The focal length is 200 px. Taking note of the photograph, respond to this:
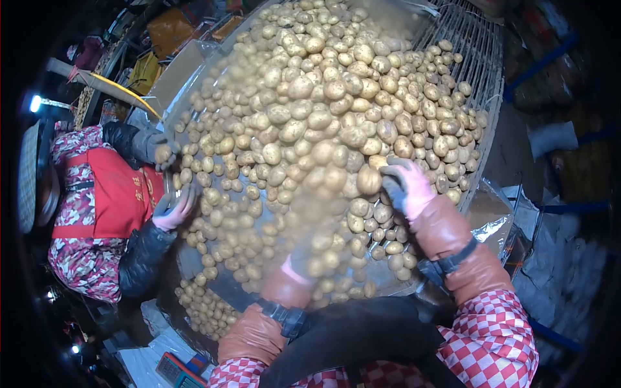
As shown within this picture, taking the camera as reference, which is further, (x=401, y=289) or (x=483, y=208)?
(x=483, y=208)

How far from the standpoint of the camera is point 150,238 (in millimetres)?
347

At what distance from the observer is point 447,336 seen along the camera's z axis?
6.39 inches

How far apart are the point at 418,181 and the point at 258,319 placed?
0.416 m

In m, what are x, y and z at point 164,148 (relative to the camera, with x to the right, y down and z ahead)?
(-0.435, -0.124, 0.410)

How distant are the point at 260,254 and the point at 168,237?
0.272 m

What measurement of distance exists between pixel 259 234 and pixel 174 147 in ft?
1.198

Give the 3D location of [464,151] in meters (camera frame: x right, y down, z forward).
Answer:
(0.402, -0.120, 0.446)

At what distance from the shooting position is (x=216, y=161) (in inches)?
22.03

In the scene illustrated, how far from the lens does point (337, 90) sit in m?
0.371

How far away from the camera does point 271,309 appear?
34.8 centimetres

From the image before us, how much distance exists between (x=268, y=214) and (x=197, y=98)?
496 millimetres

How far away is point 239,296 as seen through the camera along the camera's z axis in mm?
556

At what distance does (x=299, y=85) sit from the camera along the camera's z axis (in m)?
0.377

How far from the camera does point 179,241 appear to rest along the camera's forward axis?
547 millimetres

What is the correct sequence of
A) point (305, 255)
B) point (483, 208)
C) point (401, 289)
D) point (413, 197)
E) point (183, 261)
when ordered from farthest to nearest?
point (483, 208) > point (183, 261) > point (401, 289) > point (305, 255) > point (413, 197)

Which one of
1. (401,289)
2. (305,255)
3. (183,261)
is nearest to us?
(305,255)

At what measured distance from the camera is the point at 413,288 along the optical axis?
48.2 centimetres

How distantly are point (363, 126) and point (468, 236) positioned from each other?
1.083 ft

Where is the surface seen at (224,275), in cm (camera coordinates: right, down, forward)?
(-32.2, 26.9, 56.3)

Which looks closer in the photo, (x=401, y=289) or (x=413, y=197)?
(x=413, y=197)

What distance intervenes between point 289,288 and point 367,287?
242mm

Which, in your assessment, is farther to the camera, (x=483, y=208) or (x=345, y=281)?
(x=483, y=208)
